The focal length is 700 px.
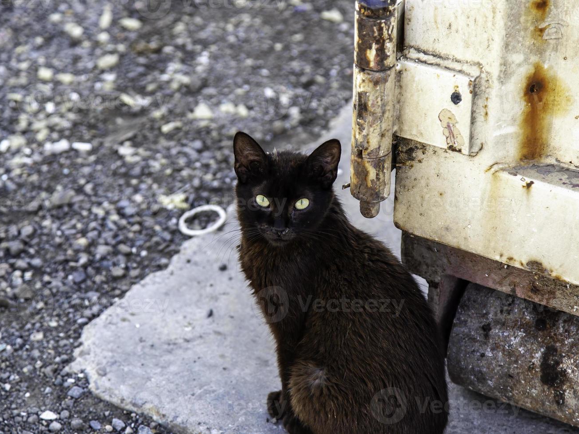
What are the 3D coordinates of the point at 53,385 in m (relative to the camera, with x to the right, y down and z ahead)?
(-1.03, 0.74, 3.10)

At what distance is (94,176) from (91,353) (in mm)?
1479

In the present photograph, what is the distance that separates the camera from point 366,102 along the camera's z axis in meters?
2.18

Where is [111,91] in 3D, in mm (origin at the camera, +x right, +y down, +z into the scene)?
(-1261, -889, 5026)

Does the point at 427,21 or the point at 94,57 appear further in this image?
the point at 94,57

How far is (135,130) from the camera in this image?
470cm

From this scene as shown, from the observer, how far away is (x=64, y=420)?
2.93 m

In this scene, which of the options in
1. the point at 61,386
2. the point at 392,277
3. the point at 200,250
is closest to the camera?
the point at 392,277

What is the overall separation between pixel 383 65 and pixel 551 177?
64 cm

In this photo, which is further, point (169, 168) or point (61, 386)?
point (169, 168)

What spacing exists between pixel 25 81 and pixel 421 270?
3623 mm

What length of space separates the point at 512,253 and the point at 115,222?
242 cm

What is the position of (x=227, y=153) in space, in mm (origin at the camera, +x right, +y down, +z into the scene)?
(-394, -398, 4453)

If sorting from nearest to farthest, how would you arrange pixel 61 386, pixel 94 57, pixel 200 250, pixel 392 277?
pixel 392 277, pixel 61 386, pixel 200 250, pixel 94 57

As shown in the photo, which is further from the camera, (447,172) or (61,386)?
(61,386)

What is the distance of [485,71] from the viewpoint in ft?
6.94

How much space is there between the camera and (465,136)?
2192mm

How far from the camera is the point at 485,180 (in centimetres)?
229

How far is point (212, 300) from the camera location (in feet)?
11.4

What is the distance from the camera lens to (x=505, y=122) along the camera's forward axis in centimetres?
220

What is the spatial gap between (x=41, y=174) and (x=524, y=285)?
3.09 metres

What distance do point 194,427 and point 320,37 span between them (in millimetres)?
3533

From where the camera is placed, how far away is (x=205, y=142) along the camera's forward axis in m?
4.58
